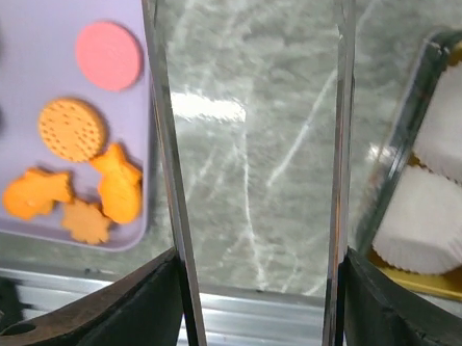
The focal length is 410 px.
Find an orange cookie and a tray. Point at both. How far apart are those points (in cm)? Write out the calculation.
Orange cookie: at (73, 131), depth ≈ 29.5 cm
Tray: at (45, 0), depth ≈ 26.5 cm
Offset in the image plane ≈ 8.1 cm
Depth offset = 29.5 - 26.5 = 3.0 cm
Distance = √(offset in the image plane² + depth offset²) = √(8.1² + 3.0²) = 8.6 cm
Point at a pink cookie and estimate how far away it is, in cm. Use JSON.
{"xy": [107, 50], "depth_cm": 27.3}
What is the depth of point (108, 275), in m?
0.377
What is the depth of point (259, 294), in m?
0.373
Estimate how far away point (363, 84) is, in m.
0.280
